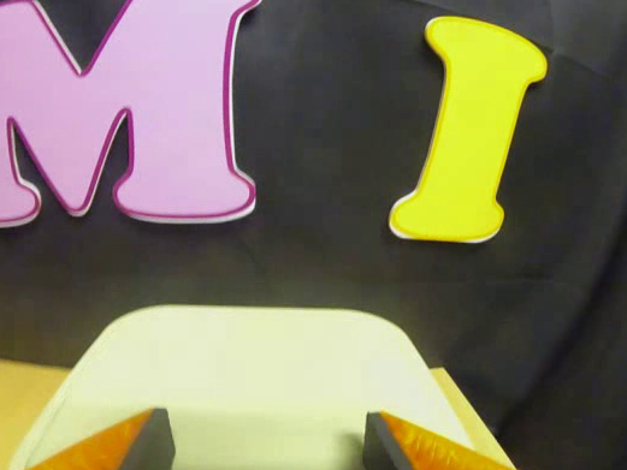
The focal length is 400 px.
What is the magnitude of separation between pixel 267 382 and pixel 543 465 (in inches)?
30.60

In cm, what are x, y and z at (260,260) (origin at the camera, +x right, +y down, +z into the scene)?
(-5.9, 3.2, 43.4)

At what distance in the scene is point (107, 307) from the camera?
1.429ft

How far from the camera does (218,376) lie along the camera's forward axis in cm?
19.0

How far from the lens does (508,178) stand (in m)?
0.433

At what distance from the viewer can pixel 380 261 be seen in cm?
46.0

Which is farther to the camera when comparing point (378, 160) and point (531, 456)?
point (531, 456)

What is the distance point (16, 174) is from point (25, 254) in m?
0.117

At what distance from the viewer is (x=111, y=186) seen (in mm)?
361

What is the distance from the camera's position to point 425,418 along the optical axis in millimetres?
170

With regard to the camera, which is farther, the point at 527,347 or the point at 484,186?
the point at 527,347

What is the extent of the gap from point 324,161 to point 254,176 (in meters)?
0.073

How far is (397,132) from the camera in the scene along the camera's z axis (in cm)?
39.1

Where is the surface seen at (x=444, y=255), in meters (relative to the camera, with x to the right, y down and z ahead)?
(0.166, 0.027, 0.471)

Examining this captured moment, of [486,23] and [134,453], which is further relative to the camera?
[486,23]

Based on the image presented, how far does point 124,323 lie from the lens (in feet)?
0.764

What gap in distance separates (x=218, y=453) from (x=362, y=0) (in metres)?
0.427

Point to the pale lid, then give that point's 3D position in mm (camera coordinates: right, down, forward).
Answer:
(241, 374), at (-38, 86, 196)
